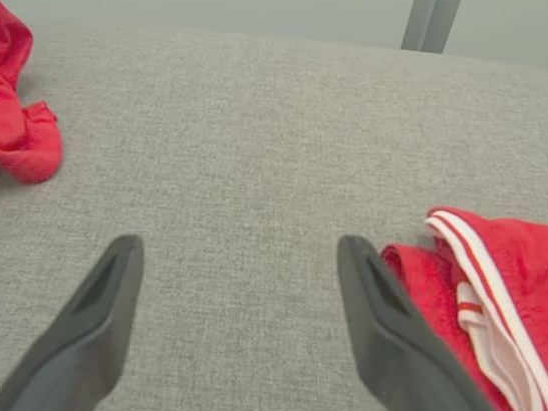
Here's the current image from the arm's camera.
Q1. For the log: distance between the point at x=173, y=320 and the point at x=303, y=366 in inches?
A1. 2.1 inches

Q2. Camera distance of the point at x=206, y=387 in inches?
A2. 6.7 inches

Q3. Please tell me the depth of the point at x=162, y=268 as seen from the camera. (Unit: inches)
A3. 8.1 inches

Q4. Is the point at x=303, y=366 farther from the camera than the point at x=217, y=153, or is it the other way around?
A4. the point at x=217, y=153

